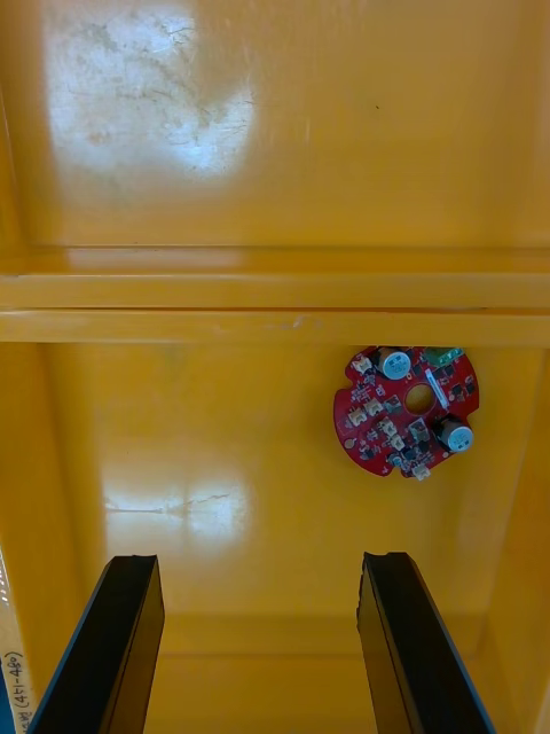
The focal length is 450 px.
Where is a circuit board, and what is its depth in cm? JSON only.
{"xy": [406, 411], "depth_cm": 26.7}
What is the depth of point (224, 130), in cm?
22.8
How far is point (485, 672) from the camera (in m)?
0.330
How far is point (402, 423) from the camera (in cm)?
26.8
